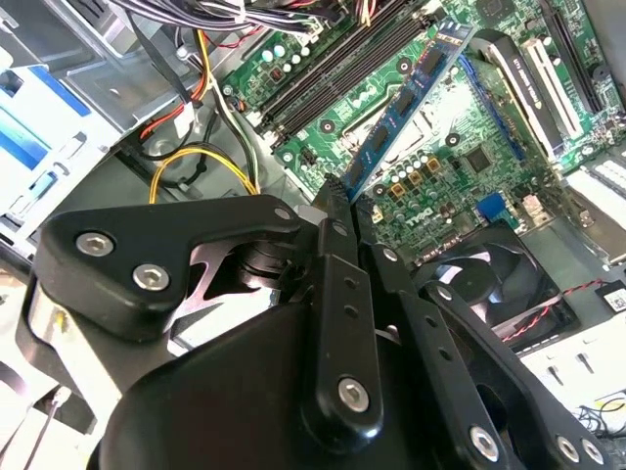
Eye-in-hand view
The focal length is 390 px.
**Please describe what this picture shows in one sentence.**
A black robotic gripper holds a blue memory module above a green circuit board inside an open computer case, with cables and a cooling fan nearby.

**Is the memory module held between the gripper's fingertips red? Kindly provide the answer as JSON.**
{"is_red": false, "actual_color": "blue"}

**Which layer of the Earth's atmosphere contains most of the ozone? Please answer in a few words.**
The stratosphere

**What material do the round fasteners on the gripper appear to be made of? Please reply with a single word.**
Metal

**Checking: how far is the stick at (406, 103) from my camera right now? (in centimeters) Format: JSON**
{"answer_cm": 15.6}

